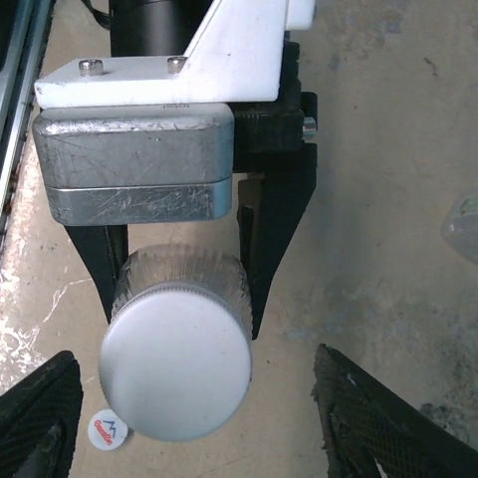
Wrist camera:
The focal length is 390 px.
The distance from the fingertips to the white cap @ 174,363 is 0.2 inches.
